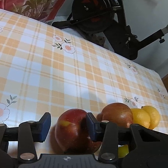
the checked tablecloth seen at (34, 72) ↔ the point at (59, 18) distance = 137 cm.
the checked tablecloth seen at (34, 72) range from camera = 24 cm.
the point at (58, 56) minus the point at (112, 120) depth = 8 cm.
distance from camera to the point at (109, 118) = 22 cm.
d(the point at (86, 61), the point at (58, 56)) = 8 cm.
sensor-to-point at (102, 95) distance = 31 cm.
